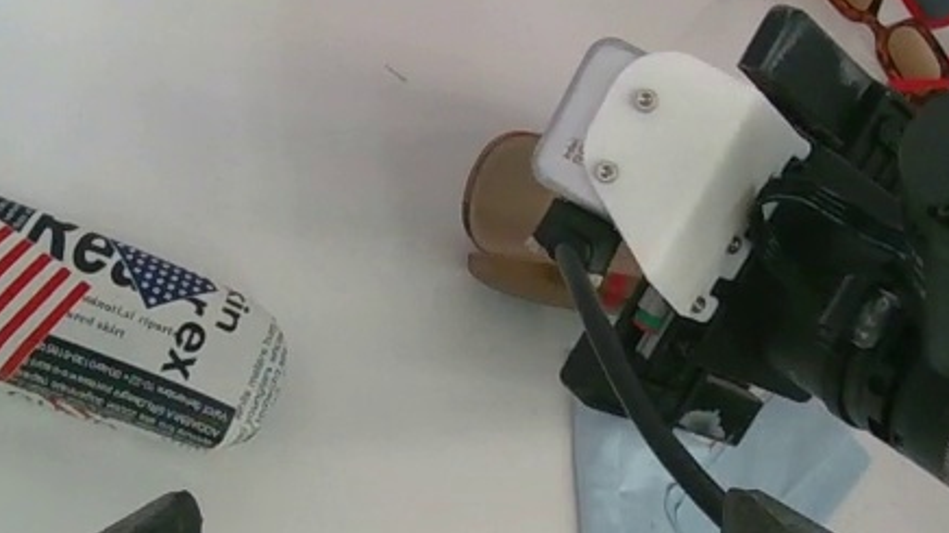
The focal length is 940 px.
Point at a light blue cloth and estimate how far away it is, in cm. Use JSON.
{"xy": [797, 457], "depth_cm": 48.3}
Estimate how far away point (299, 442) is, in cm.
37.3
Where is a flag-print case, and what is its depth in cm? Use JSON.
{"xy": [22, 301], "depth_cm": 31.3}
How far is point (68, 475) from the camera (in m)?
0.331
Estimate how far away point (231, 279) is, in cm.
38.9
